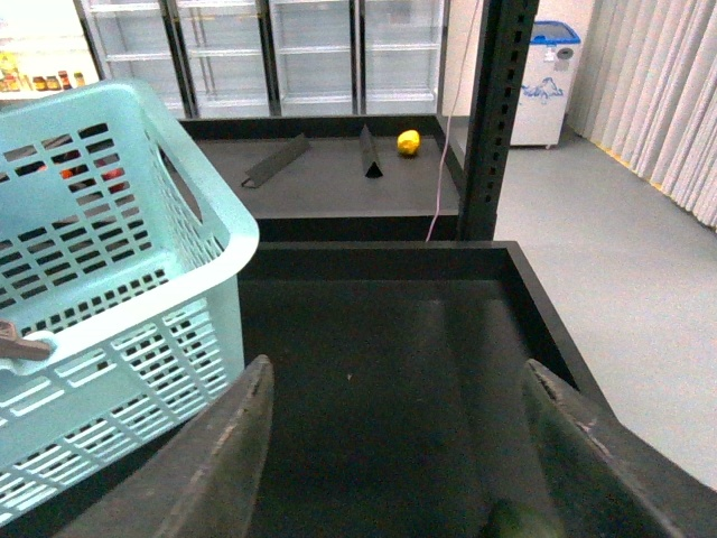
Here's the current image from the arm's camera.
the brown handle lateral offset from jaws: 0.162 m to the left
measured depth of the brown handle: 0.197 m
